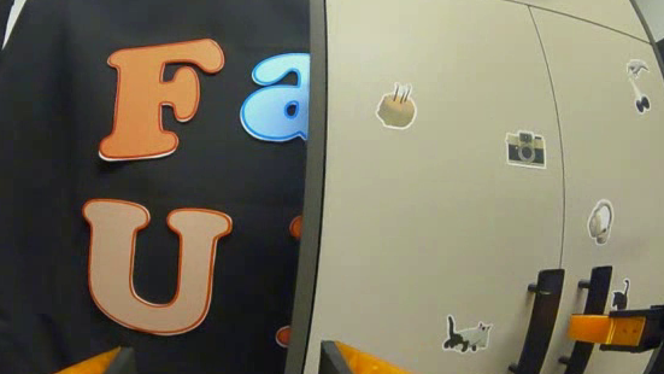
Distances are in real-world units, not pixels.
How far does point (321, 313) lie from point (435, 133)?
219 millimetres

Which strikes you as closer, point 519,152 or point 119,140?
point 519,152

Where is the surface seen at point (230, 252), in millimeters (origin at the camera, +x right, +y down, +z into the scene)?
(-199, 152, 746)

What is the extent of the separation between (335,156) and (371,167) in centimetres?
3.6

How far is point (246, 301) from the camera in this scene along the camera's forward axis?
2.419 feet

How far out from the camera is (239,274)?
743mm

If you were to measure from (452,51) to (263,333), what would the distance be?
0.669m

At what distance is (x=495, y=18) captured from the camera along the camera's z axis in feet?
1.310

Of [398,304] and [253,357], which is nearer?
[398,304]

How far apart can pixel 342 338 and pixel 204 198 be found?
0.521 m

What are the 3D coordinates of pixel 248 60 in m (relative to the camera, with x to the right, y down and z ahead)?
(-0.179, -0.328, 0.824)

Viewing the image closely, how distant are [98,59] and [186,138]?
0.348 metres

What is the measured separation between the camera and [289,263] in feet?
2.499

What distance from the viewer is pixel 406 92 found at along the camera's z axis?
37.3 centimetres

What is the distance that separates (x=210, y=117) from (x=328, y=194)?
0.536 meters

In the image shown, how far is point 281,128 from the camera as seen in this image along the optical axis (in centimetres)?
80.3

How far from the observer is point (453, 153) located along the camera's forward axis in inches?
14.43

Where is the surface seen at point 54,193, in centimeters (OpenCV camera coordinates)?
(-61.4, 2.3, 70.0)

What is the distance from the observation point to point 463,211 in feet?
1.175

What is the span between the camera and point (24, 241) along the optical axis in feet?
2.074

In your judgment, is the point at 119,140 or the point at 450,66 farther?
the point at 119,140
